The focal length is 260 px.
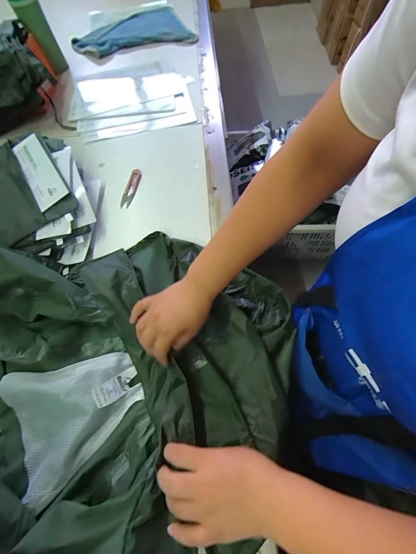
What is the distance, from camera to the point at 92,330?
436 mm

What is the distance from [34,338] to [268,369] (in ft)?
1.232

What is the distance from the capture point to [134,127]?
26.11 inches

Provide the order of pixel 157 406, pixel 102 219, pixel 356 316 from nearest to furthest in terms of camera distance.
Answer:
pixel 356 316 → pixel 157 406 → pixel 102 219

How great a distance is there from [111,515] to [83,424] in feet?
0.371

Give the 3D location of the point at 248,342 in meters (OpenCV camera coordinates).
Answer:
(0.060, 0.097, 0.387)

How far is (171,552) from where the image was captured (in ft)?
0.934

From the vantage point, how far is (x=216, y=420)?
36.4 cm

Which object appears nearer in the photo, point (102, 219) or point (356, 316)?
point (356, 316)

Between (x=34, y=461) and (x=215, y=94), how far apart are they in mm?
1269

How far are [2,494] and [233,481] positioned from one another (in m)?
0.274

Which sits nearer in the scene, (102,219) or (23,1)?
(102,219)

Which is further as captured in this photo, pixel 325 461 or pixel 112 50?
pixel 112 50

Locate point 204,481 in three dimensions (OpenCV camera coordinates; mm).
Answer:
(-4, 209, 268)

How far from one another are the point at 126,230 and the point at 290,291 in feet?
3.383

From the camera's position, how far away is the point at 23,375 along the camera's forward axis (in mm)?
407

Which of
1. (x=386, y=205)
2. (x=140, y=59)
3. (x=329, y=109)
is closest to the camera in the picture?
(x=386, y=205)

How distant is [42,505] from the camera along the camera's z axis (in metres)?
0.331

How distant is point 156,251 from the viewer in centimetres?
48.6

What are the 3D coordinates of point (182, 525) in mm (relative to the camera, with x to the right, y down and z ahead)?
(-27, 263, 276)

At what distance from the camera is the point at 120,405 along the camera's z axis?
1.267 ft

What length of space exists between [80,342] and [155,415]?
6.72 inches

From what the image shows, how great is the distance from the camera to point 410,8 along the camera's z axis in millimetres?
175
